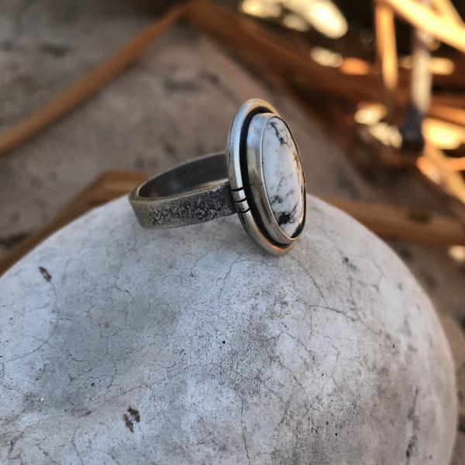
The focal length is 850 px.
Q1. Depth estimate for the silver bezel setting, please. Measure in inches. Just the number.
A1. 4.8

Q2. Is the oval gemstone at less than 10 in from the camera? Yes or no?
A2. yes

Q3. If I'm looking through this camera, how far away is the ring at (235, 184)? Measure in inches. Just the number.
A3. 4.8

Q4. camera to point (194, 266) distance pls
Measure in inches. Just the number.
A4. 5.0

